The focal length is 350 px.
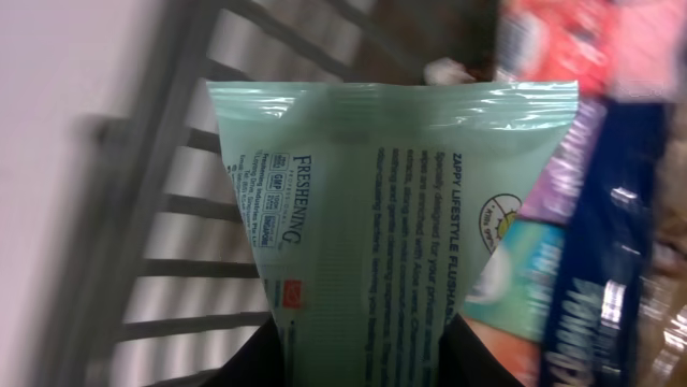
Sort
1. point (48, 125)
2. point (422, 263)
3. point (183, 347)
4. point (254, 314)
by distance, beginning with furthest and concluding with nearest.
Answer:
point (254, 314) > point (183, 347) > point (48, 125) > point (422, 263)

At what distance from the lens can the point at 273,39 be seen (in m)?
0.21

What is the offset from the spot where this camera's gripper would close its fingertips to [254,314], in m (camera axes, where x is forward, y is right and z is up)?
(0.145, -0.061, -0.049)

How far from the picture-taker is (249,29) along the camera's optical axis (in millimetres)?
195

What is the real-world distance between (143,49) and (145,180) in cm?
6.3

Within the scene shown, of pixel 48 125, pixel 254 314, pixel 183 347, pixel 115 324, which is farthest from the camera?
pixel 254 314

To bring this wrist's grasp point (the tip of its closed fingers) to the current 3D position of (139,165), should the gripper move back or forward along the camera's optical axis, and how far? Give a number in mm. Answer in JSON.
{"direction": "forward", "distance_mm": 77}

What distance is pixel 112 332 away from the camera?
0.594ft

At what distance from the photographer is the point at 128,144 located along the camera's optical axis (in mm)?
167

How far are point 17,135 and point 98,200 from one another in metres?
0.04

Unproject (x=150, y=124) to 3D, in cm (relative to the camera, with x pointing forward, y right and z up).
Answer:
(17.1, -9.6, 3.5)

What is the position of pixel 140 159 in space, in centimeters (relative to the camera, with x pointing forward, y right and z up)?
(17.1, -10.2, 1.7)

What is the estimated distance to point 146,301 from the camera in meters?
0.19

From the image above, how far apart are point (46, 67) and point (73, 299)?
0.11 m

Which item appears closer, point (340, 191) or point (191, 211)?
point (340, 191)

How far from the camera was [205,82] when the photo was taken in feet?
0.61

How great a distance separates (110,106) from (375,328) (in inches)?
6.56

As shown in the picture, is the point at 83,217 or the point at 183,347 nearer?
the point at 83,217

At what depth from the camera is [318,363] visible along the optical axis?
6.0cm

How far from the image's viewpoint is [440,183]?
66 mm

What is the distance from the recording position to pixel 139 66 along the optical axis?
0.538 feet

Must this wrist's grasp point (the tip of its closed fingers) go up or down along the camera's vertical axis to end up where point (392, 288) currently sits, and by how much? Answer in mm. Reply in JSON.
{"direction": "up", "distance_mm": 17}

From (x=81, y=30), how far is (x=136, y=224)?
3.60 inches

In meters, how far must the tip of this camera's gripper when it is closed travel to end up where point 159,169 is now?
0.14

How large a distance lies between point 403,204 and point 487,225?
0.02 metres

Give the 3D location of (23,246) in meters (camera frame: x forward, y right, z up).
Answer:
(0.154, -0.144, -0.023)
